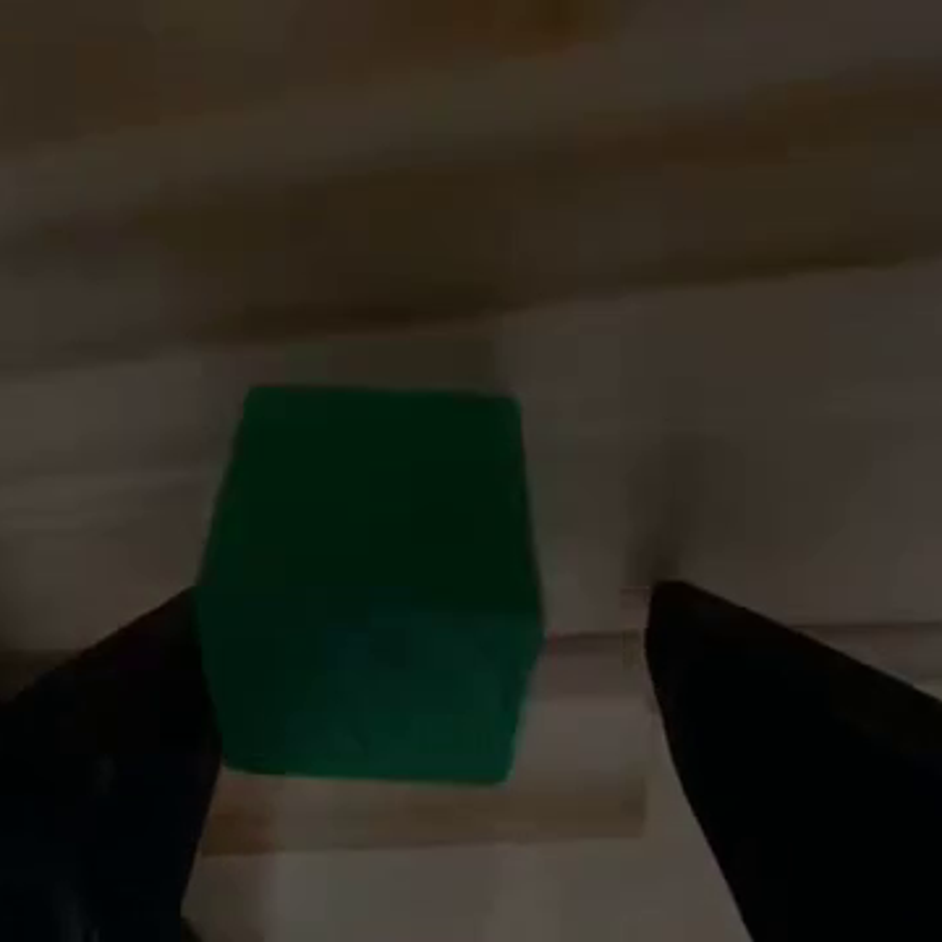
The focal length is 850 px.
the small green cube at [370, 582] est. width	29 mm
